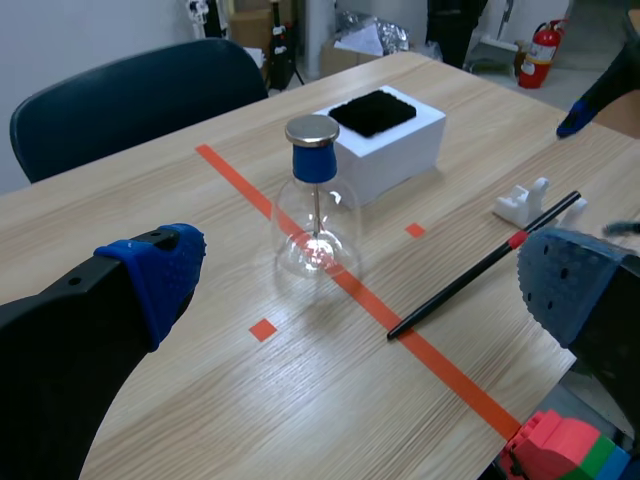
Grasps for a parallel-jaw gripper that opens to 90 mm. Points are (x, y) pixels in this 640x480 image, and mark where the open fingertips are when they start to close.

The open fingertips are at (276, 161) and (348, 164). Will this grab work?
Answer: Yes

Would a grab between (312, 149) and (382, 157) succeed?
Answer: No

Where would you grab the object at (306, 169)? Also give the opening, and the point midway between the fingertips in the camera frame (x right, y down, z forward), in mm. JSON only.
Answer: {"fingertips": [[277, 156], [347, 162]], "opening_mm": 63, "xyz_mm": [-10, -79, 352]}

